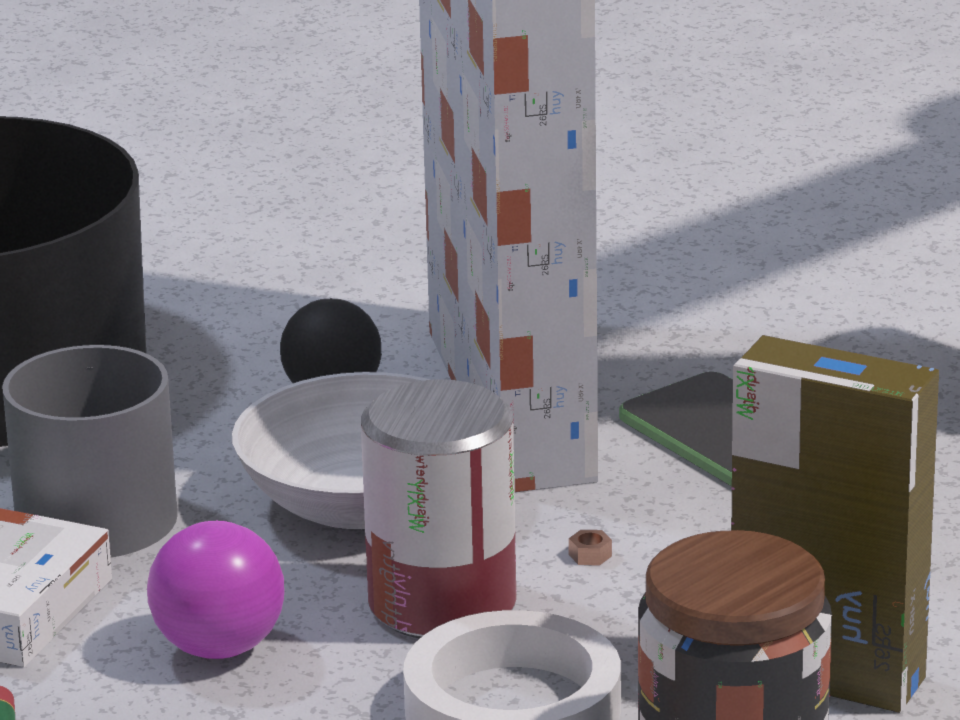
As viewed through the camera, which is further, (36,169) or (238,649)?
(36,169)

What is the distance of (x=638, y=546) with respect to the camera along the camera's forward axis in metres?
1.775

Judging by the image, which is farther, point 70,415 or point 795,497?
point 70,415

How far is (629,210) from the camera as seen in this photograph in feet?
7.050

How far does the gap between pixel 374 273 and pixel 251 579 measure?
452 millimetres

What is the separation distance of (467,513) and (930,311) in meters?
0.452

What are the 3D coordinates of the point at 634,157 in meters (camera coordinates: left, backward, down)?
(-0.099, -2.222, -0.130)

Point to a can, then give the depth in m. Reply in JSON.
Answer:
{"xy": [438, 504], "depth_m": 1.658}

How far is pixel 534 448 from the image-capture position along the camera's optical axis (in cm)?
181.9

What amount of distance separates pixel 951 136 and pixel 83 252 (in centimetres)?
64.7

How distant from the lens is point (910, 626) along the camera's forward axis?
5.304 ft

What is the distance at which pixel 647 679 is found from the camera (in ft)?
5.039

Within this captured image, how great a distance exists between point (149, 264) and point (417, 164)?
8.46 inches

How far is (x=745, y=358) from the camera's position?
159.5 centimetres

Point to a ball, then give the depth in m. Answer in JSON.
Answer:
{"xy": [329, 341], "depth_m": 1.893}

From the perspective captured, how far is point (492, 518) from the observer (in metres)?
1.674

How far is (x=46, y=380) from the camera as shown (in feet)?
5.940

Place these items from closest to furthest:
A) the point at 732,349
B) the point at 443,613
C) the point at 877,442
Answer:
the point at 877,442, the point at 443,613, the point at 732,349

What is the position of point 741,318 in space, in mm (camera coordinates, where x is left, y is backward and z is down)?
(-152, -2010, -24)
